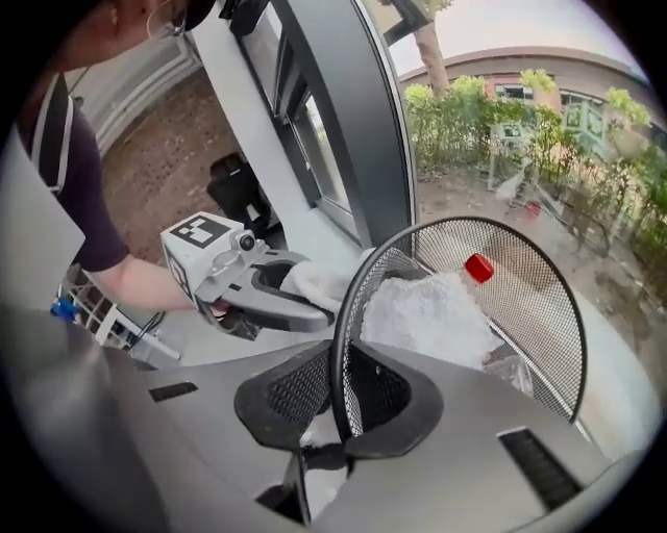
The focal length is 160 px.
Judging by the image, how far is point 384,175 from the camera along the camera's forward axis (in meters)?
0.28

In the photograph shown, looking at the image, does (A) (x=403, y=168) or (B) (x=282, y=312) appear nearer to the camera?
(B) (x=282, y=312)

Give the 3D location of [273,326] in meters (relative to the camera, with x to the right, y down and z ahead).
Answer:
(-0.055, 0.053, 0.124)

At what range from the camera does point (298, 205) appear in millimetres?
1067

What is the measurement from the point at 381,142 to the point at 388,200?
0.12 m

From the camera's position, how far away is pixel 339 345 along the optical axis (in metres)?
0.09

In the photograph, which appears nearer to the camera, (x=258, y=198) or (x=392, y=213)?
(x=392, y=213)

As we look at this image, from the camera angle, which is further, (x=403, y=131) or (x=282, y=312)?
(x=403, y=131)

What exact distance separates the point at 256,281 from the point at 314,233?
0.72 meters

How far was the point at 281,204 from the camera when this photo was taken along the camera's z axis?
1019 mm

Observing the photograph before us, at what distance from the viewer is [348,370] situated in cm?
9.2

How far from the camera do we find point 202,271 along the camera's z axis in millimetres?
122

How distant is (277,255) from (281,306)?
3.36 inches

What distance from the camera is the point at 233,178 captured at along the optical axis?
100.8cm

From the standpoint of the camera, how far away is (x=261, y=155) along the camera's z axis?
0.80 meters

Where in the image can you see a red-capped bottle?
(477, 269)

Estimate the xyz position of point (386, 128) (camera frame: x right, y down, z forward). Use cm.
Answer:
(8.8, -24.8, 22.6)

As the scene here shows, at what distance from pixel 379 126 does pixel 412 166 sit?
113 millimetres
